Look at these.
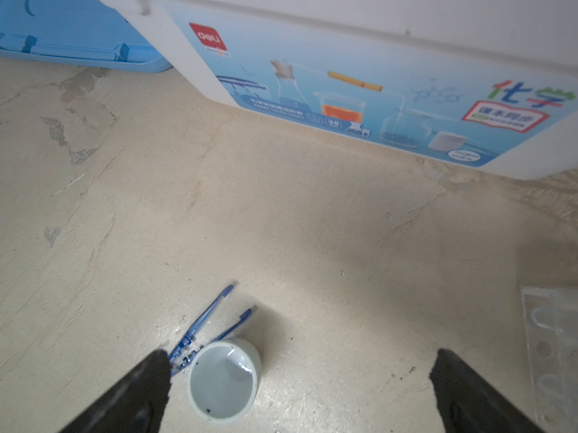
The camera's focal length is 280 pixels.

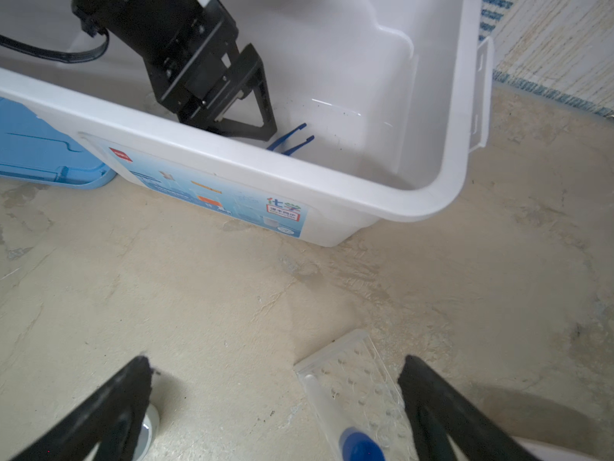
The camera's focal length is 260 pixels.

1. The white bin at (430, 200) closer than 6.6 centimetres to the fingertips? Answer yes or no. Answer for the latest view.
No
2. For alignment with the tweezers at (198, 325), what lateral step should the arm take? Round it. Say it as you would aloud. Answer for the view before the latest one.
Left by eight centimetres
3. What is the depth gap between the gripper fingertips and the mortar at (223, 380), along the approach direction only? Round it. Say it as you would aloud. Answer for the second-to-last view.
Six centimetres
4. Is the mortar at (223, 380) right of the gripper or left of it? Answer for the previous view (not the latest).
Left
